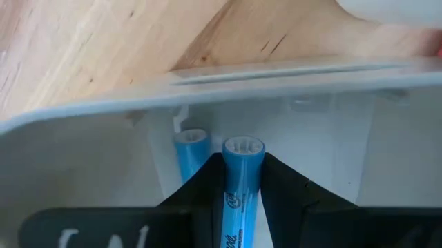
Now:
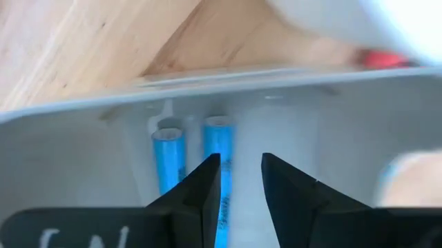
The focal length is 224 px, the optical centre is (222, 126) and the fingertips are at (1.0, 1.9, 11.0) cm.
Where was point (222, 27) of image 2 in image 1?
[264, 14]
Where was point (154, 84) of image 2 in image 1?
[183, 80]
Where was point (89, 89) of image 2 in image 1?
[114, 85]
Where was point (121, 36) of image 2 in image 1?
[150, 26]
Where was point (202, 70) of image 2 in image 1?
[238, 65]
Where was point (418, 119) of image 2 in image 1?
out of view
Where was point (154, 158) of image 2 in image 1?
[177, 161]
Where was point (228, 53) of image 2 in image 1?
[269, 45]
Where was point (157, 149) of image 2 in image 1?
[182, 153]
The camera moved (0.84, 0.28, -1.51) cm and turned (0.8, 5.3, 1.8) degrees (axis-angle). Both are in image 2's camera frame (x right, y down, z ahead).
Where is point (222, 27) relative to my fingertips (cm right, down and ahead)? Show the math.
In image 1: (264, 14)
Lens distortion: small
Corrected for the turn = (264, 14) rotated by (-0.8, -5.3, -1.8) degrees = (239, 18)
Shift in x = 239 - 222 = 17 px
Pixels from centre = 239 - 222 = 17 px
Depth = (focal length * move right - pixels from centre * move ahead) / shift = (224 * 0.84 - 17 * (-1.51)) / 17 = (188.16 - (-25.67)) / 17 = 213.83 / 17 = 12.6 cm
Right of the camera = (x - centre x) * depth / focal length = (222 - 222) * 12.6 / 224 = 0.0 cm
Down from the camera = (y - centre y) * depth / focal length = (27 - 126) * 12.6 / 224 = -5.6 cm
Offset = (right, down, depth) - fingertips = (0.0, -5.6, 12.6) - (1.0, 1.9, 11.0) = (-1.0, -7.5, 1.6) cm
Would closing now pinch that exact spot? no
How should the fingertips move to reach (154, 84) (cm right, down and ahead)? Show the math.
In image 1: (183, 80)
Lens distortion: small
Corrected for the turn = (183, 80) rotated by (-0.8, -5.3, -1.8) degrees = (160, 84)
Shift in x = 160 - 154 = 6 px, too small to triangulate
Depth ≈ 13.1 cm
Right of the camera = (x - centre x) * depth / focal length = (154 - 222) * 13.1 / 224 = -4.0 cm
Down from the camera = (y - centre y) * depth / focal length = (84 - 126) * 13.1 / 224 = -2.5 cm
Offset = (right, down, depth) - fingertips = (-4.0, -2.5, 13.1) - (1.0, 1.9, 11.0) = (-5.0, -4.4, 2.1) cm
Would closing now pinch that exact spot? no
